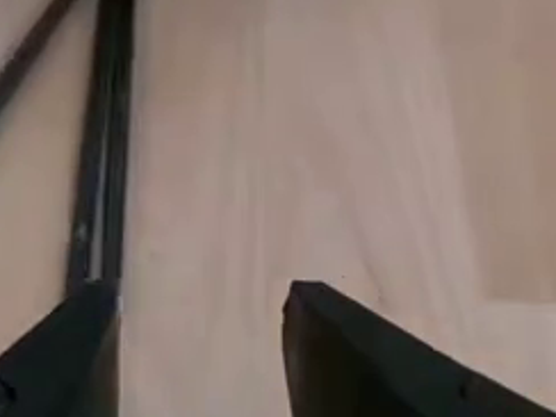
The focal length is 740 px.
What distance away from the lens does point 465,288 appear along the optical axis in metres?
0.174

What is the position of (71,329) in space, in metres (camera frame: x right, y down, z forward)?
(-0.024, 0.014, 0.084)

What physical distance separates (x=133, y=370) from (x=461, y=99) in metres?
0.108

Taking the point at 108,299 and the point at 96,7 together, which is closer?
the point at 108,299

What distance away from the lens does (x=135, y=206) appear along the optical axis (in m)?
0.169

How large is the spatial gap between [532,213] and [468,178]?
0.62 inches

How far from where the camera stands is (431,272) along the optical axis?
0.174 meters

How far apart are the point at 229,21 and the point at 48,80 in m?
0.052

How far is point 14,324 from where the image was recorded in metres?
0.151

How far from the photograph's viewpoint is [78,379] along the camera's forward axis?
7.1cm

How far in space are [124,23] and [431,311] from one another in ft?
0.339

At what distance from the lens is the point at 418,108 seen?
19.5 cm

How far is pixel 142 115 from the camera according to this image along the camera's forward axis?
181mm

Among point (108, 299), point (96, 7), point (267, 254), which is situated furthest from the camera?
point (96, 7)

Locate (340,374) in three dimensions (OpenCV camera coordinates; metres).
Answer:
(0.006, 0.018, 0.086)

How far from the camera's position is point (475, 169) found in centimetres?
18.9

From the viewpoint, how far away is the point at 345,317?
0.094m

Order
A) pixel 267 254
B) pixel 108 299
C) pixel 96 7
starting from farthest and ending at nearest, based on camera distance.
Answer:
pixel 96 7 > pixel 267 254 > pixel 108 299

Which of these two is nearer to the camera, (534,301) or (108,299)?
(108,299)

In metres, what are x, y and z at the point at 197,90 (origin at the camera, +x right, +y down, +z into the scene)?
(-0.021, -0.030, 0.187)

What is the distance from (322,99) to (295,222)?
36 millimetres

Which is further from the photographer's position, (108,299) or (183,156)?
(183,156)

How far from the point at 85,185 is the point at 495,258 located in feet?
0.308
